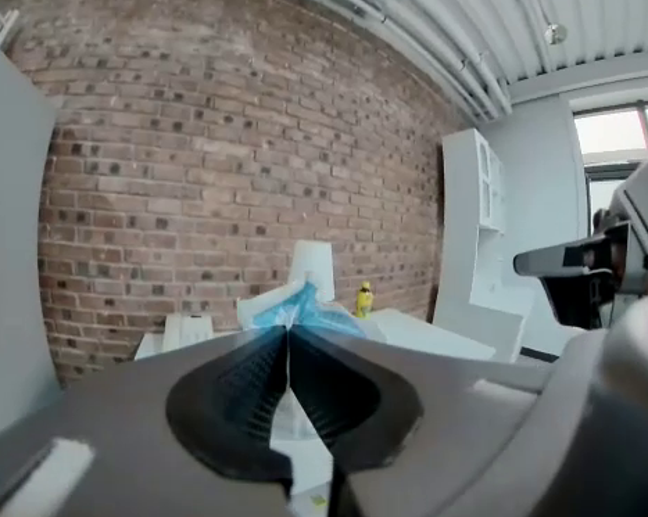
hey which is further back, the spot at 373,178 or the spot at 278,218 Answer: the spot at 373,178
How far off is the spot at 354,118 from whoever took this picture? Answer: 95.6 centimetres
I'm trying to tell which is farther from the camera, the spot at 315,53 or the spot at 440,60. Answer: the spot at 440,60
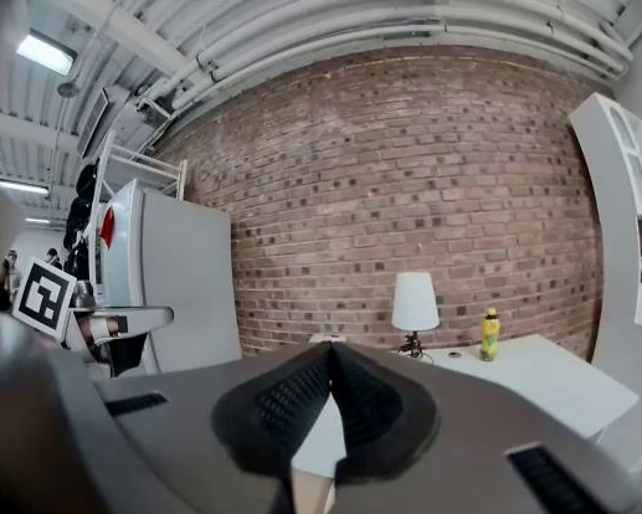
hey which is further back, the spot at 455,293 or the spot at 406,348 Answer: the spot at 455,293
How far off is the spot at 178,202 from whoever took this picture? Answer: 69.3 centimetres
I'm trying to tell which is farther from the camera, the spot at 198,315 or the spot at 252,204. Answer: the spot at 252,204
